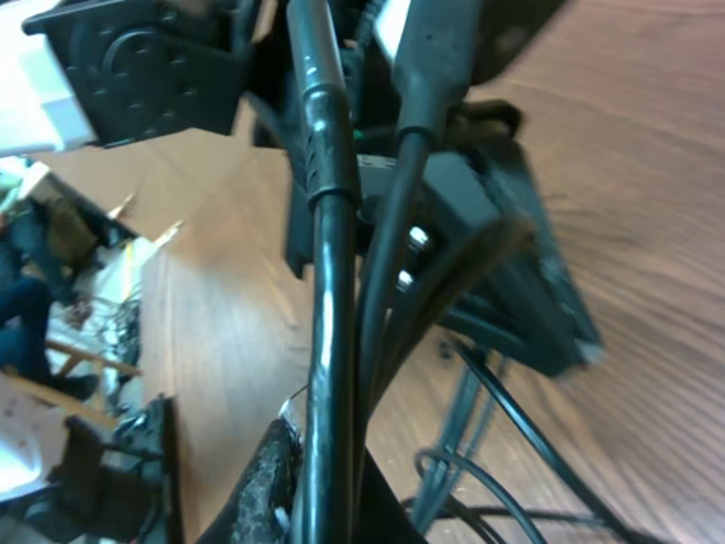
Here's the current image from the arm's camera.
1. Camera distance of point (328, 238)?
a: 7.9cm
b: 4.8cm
a
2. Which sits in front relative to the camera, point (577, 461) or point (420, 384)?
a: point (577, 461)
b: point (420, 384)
a
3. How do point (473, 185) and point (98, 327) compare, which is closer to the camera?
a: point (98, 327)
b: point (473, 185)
b
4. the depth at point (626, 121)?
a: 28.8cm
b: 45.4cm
b
